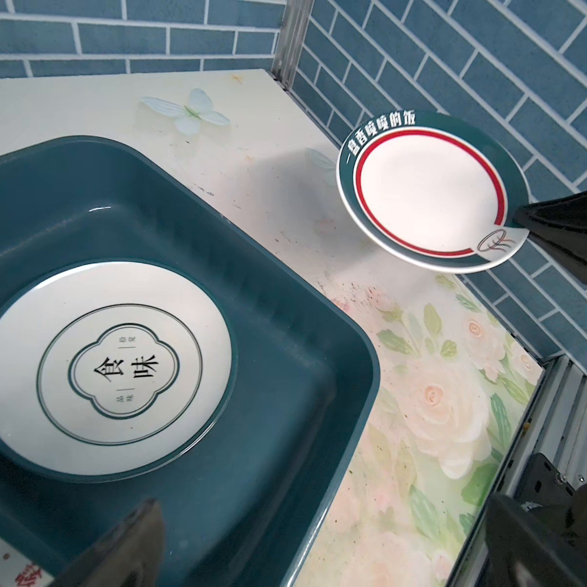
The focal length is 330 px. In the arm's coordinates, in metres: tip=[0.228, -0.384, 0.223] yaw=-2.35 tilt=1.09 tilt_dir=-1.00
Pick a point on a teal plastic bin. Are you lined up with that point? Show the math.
Teal plastic bin: at (282, 356)
Spot straight below the gripper: (215, 540)
Offset right in the image ≈ 0.042 m
Offset up in the image ≈ 0.154 m
Image right, in the arm's axes = (cos(yaw), sin(yaw)) = (cos(-2.35), sin(-2.35)) = (-0.703, -0.711)
Image up, in the arm's axes = (-sin(yaw), cos(yaw)) = (0.711, -0.703)
Move = offset right × image right + offset up × image up = 0.042 × (-0.703, -0.711) + 0.154 × (0.711, -0.703) = (0.080, -0.138) m
Goal = tip + move = (0.228, -0.384) + (0.080, -0.138) = (0.308, -0.522) m
Length of the move = √(0.080² + (-0.138)²) = 0.160 m
Lined up (within 0.02 m)? 0.160 ≥ 0.02, so no
